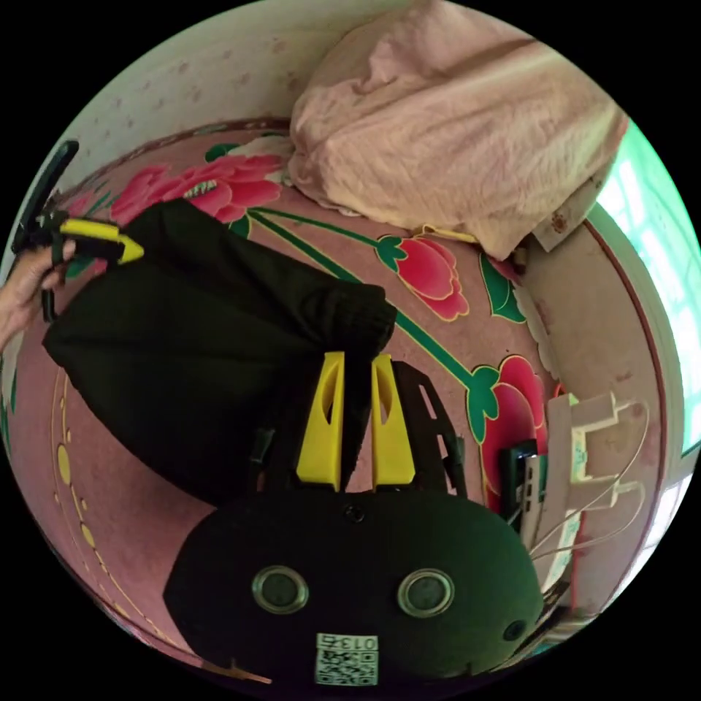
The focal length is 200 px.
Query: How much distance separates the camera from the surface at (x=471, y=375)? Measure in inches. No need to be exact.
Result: 9in
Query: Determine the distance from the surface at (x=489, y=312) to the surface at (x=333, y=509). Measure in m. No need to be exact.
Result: 0.36m
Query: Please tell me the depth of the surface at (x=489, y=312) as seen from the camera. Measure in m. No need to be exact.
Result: 0.29m
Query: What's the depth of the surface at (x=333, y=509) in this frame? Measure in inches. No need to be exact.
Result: 2in
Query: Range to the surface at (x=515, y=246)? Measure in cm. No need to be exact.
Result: 34cm
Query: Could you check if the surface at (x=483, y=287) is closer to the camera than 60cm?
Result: Yes
